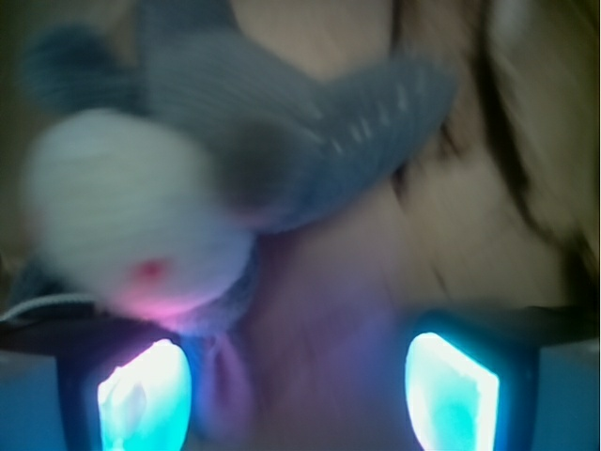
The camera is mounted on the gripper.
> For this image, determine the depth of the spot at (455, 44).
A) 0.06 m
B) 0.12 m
A)
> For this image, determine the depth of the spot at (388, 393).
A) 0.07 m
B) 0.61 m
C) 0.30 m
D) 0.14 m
A)
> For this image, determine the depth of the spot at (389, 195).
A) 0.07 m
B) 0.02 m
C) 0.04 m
A)
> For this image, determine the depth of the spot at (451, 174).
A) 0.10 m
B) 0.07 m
B)
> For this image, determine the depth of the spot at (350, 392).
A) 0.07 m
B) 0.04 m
A)
